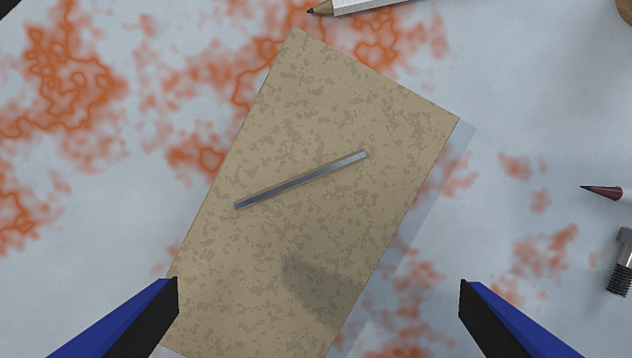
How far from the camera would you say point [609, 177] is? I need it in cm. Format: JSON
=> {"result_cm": 21.1}
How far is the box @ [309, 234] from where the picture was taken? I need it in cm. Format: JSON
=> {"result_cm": 17.4}
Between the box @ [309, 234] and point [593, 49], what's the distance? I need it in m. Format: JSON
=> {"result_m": 0.179}
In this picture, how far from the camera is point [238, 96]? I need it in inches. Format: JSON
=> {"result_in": 7.9}
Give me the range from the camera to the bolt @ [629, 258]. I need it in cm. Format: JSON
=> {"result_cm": 20.6}
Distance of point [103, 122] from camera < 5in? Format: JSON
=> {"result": false}
